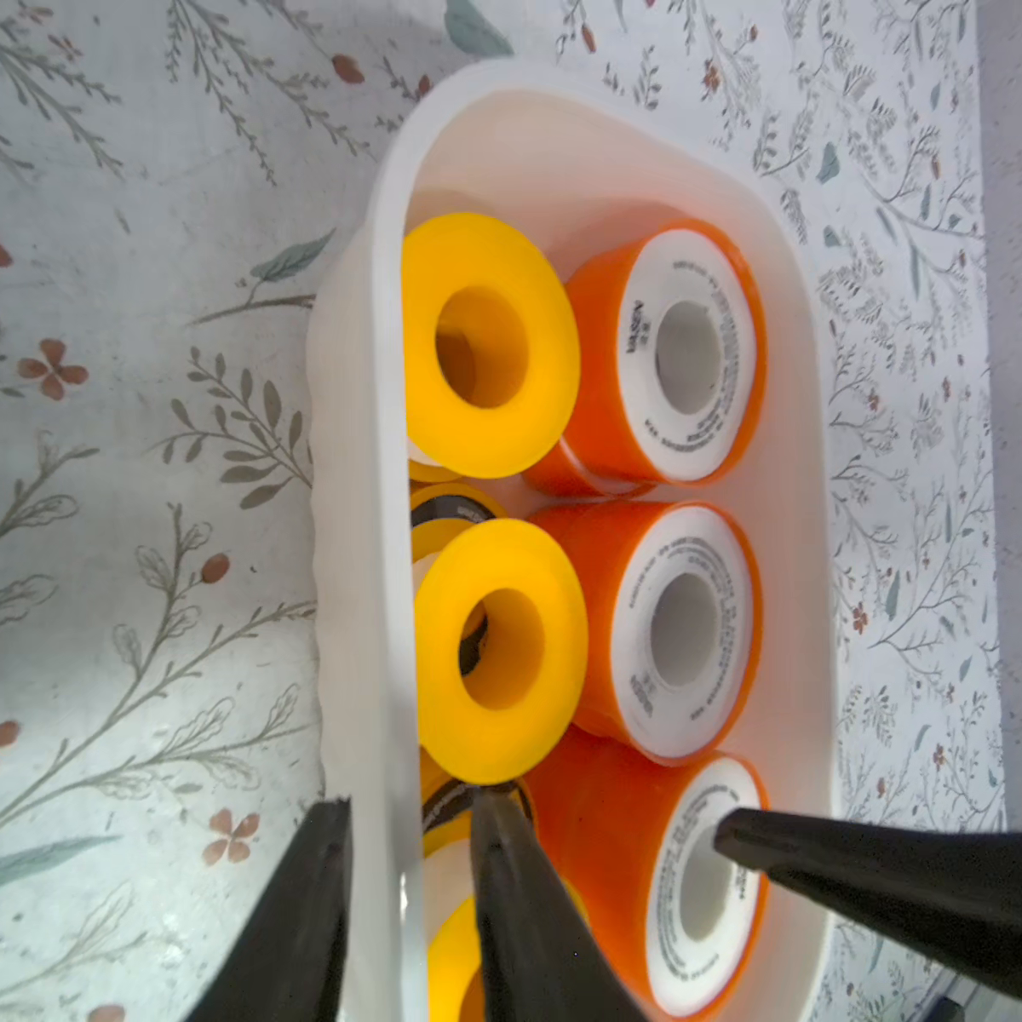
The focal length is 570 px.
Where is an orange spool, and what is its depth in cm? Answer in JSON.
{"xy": [663, 562], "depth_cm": 15.9}
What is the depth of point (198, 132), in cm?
14.4
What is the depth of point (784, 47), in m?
0.298
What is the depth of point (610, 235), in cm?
17.2
